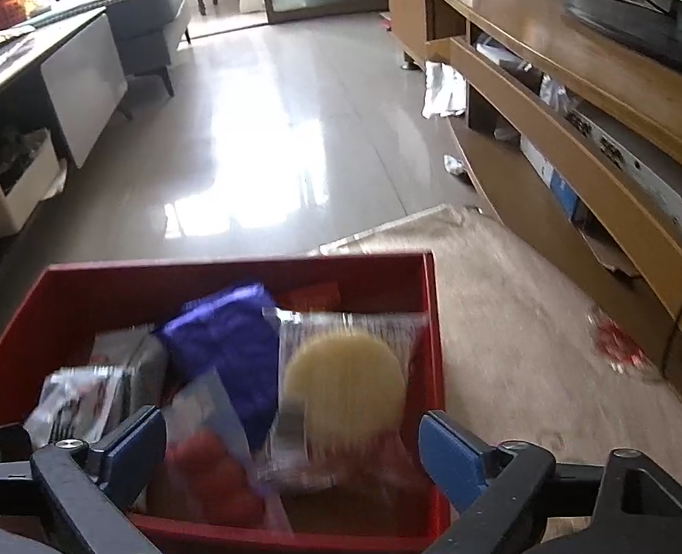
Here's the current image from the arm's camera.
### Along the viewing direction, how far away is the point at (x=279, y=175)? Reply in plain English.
The camera is 111.4 centimetres from the point at (x=279, y=175).

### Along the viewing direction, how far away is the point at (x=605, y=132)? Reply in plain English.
The camera is 47.8 centimetres from the point at (x=605, y=132).

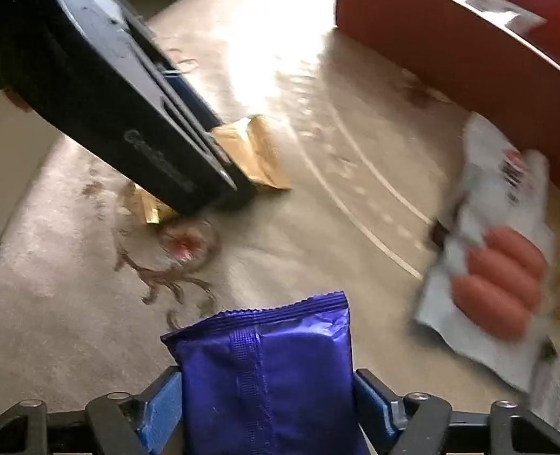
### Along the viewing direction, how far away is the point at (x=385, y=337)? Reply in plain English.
The camera is 16.5 centimetres from the point at (x=385, y=337).

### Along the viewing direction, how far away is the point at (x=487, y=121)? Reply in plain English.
The camera is 20.5 centimetres from the point at (x=487, y=121).

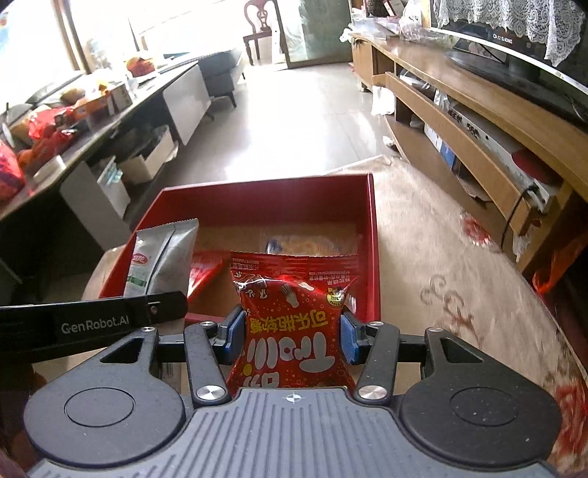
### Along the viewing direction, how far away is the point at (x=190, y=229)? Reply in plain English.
The camera is 18.8 centimetres from the point at (x=190, y=229).

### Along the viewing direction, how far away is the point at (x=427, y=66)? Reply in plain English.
The camera is 48.1 centimetres from the point at (x=427, y=66).

